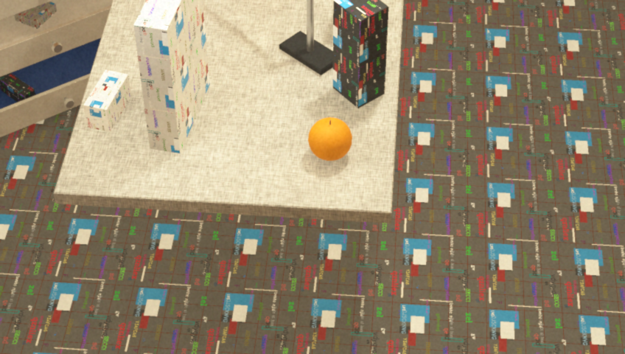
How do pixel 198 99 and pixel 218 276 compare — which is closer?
pixel 198 99

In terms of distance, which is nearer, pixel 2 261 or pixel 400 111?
pixel 2 261

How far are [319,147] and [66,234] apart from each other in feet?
3.816

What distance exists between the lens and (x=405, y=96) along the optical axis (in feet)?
11.798

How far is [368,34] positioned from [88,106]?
52.0 centimetres

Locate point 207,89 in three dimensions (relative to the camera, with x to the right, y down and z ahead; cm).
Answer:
(-19.8, -16.5, 245.7)

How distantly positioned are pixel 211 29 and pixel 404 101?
109.7cm

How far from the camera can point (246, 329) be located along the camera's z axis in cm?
303.5

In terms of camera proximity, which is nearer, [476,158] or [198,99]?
[198,99]

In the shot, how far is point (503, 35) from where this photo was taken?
3776mm

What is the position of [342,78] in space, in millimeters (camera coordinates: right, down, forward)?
(55, -182, 2416)

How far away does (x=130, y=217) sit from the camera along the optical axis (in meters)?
3.283

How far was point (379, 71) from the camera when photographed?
2.397 metres

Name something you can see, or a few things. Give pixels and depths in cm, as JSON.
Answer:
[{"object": "box", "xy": [172, 68], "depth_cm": 220.3}]

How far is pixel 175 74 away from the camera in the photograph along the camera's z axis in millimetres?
2226

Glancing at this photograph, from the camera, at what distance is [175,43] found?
2195mm

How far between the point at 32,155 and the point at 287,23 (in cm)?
111.8

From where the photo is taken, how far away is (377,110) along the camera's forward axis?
7.928ft
